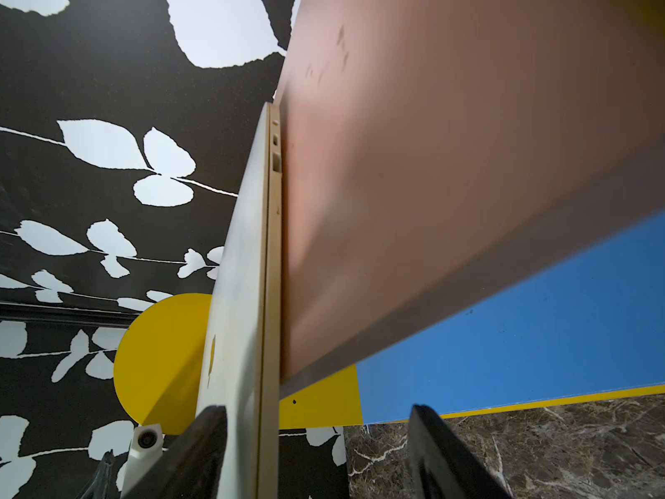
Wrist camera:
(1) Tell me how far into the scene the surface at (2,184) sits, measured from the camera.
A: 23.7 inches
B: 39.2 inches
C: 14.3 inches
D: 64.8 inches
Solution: C
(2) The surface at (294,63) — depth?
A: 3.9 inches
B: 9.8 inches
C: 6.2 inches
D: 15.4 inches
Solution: C
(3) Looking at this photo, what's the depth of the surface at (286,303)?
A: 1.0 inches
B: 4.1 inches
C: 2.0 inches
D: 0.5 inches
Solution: B
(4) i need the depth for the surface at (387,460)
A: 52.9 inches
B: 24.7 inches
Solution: B
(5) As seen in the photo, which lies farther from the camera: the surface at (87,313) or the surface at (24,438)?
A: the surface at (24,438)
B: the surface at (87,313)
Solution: B
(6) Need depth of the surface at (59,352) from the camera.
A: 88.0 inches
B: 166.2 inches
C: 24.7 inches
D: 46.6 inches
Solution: C
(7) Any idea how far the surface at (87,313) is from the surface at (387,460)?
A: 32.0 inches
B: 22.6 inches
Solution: A
